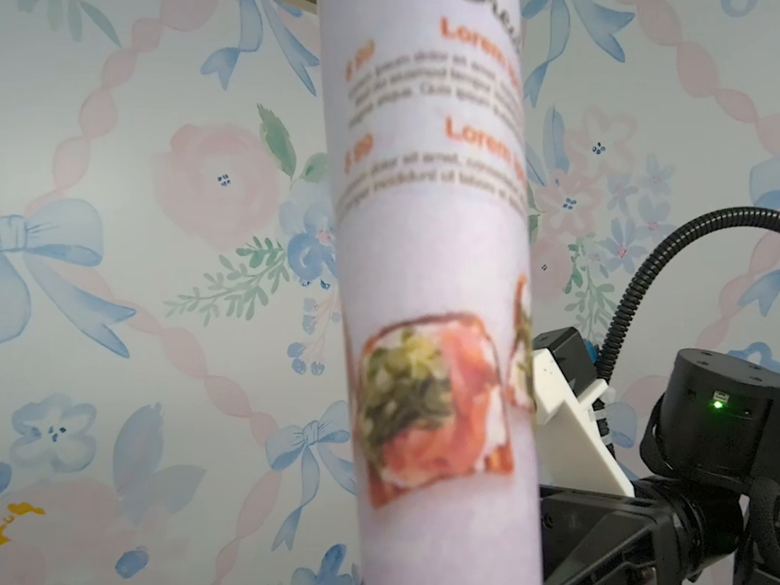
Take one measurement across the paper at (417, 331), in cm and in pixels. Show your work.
True size ≈ 2.5 cm
Opposite edges: (345, 334), (530, 327)
Size in the image = √((530 − 345)² + (334 − 327)²) = 185 px
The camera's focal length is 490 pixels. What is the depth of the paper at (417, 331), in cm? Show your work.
Distance = focal length × true size ÷ size in the image = 490 × 2.5 ÷ 185 = 6.6 cm
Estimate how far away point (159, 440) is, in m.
0.539
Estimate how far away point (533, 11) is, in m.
0.659
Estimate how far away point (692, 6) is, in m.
0.544
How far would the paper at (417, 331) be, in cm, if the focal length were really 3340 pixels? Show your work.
Distance = focal length × true size ÷ size in the image = 3340 × 2.5 ÷ 185 = 45.1 cm
